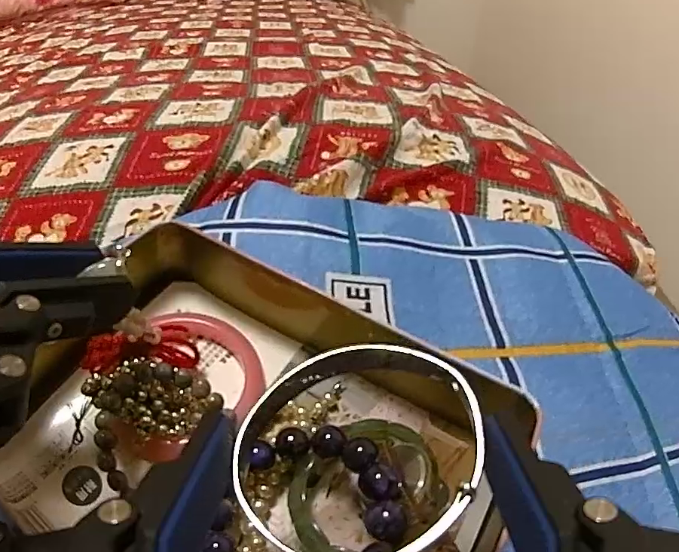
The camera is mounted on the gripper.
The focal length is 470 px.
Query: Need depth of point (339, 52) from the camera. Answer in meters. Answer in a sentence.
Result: Seen from the camera, point (339, 52) lies at a depth of 0.770 m.
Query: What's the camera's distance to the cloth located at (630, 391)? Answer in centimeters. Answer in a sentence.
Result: The z-distance from the camera to the cloth located at (630, 391) is 21.7 cm.
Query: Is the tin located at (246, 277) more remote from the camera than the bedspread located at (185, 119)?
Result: No
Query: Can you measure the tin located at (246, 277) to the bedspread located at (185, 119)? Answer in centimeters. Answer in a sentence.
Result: A string stretched from the tin located at (246, 277) to the bedspread located at (185, 119) would measure 28.5 cm.
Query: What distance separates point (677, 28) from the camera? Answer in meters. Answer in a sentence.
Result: The estimated depth of point (677, 28) from the camera is 0.933 m.
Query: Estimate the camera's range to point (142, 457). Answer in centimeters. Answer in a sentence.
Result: The z-distance from the camera to point (142, 457) is 16.6 cm.
